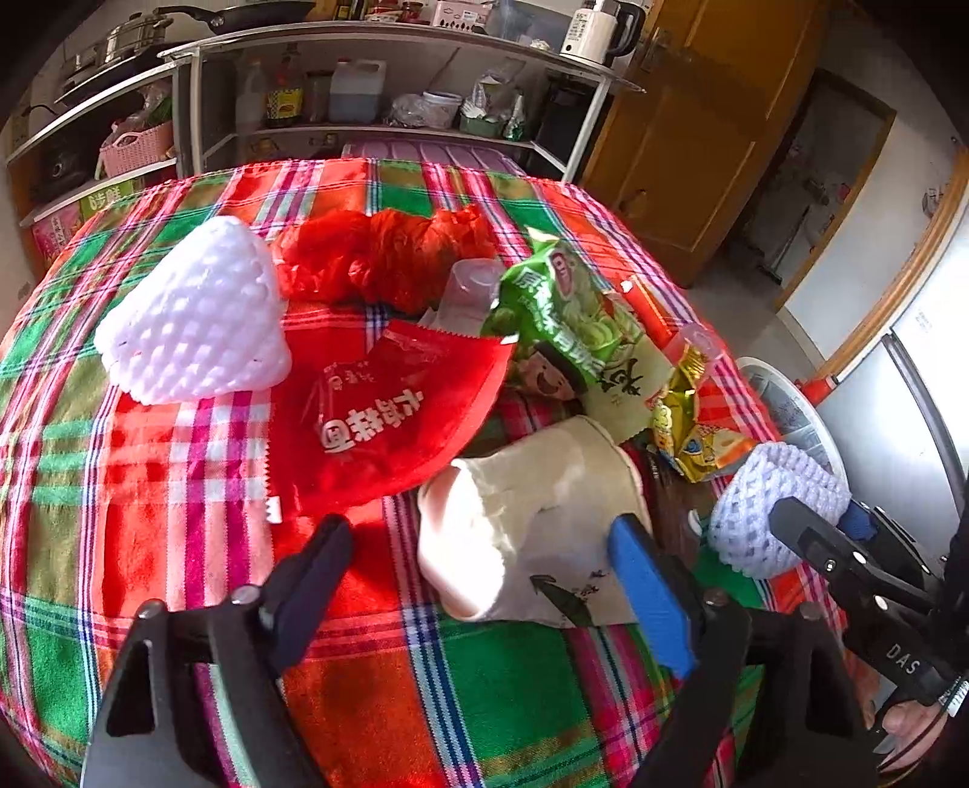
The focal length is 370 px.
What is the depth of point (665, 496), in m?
0.14
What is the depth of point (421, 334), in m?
0.14
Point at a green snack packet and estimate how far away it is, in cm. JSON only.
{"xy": [573, 323], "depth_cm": 13.3}
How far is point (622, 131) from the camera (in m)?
0.83
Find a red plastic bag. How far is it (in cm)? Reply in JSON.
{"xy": [395, 258], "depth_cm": 14.5}
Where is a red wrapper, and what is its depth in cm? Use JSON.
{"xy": [358, 433], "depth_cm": 11.9}
